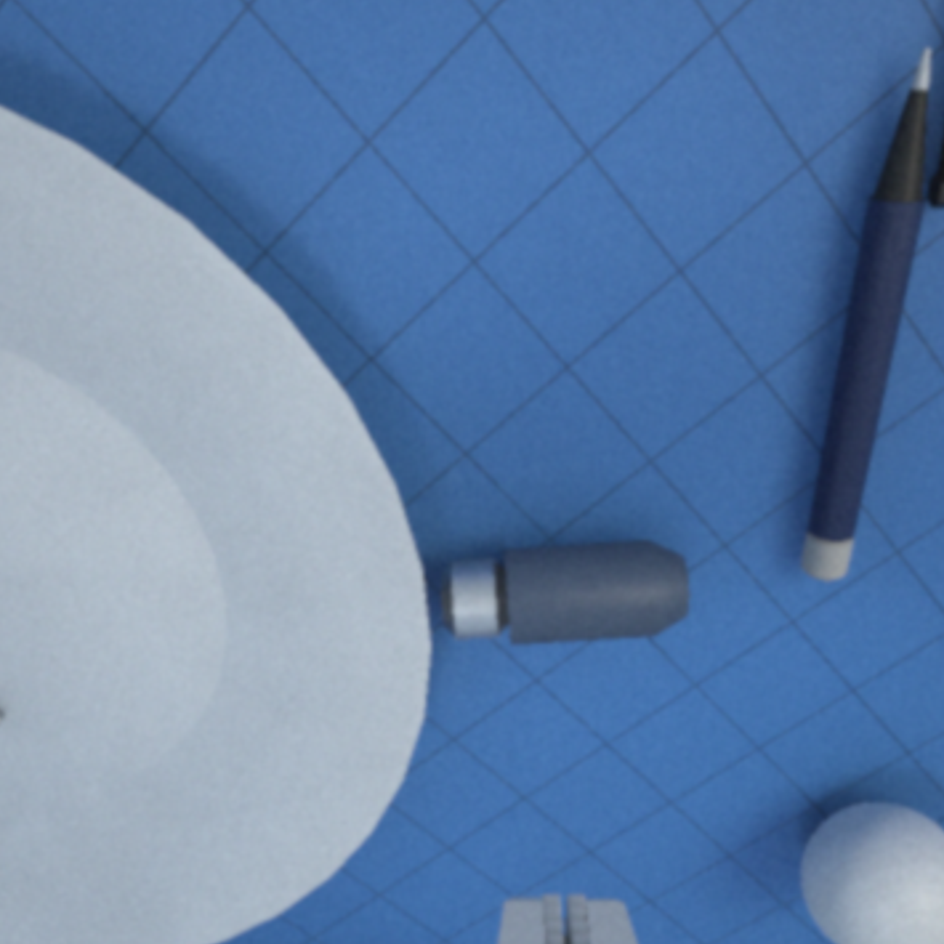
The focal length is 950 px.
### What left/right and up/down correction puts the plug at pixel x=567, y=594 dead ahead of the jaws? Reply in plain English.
Needs 0.7 centimeters right and 0.0 centimeters up to point at the plug at pixel x=567, y=594.

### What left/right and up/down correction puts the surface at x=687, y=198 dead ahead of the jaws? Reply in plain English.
Needs 2.6 centimeters right and 7.3 centimeters up to point at the surface at x=687, y=198.

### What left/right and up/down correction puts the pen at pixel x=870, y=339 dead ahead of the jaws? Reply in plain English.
Needs 6.2 centimeters right and 5.0 centimeters up to point at the pen at pixel x=870, y=339.

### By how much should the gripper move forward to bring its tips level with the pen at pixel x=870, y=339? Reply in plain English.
9.4 centimeters in the pointing direction.

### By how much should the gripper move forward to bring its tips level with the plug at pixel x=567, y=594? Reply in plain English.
About 8.3 centimeters.

